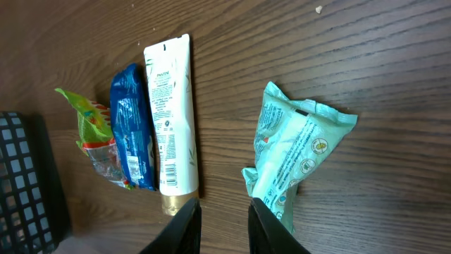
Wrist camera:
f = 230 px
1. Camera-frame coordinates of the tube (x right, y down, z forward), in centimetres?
(-7.0, -8.6, 28.1)
